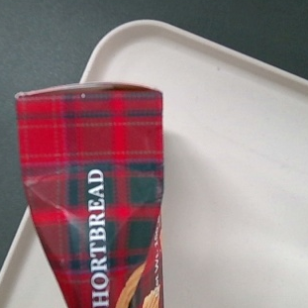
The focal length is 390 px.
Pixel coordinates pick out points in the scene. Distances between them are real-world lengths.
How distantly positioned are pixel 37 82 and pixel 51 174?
149 millimetres

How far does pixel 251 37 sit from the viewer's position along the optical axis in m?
0.241

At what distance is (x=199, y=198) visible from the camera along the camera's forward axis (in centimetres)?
23.1

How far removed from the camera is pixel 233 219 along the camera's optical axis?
0.230 metres

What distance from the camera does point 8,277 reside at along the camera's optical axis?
0.738 feet

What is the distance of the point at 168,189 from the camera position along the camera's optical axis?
23.1 cm

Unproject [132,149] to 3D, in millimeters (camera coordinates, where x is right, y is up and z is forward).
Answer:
(-6, 1, 109)

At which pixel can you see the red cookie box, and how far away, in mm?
(96, 220), 103 mm

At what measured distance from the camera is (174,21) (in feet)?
0.790

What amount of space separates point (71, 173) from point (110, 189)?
0.011 meters

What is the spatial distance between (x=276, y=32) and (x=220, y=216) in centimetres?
11.7

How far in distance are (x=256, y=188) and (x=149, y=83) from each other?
8.9 cm

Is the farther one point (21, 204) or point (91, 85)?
point (21, 204)

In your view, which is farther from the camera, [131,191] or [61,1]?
[61,1]

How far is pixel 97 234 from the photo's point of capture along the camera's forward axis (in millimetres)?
102

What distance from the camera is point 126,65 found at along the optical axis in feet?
0.774

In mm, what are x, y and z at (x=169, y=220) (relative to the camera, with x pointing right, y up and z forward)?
(9, -40, 230)
